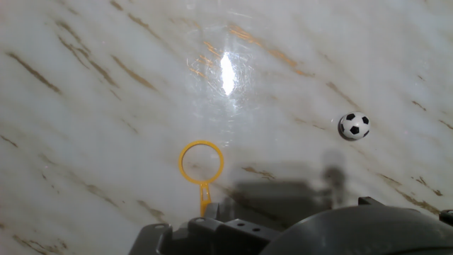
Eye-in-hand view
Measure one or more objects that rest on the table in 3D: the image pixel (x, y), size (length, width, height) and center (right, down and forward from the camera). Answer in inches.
1. small soccer ball: [354, 125]; [1.3, 1.2, 1.3]; [6.3, -0.1, 16.1] in

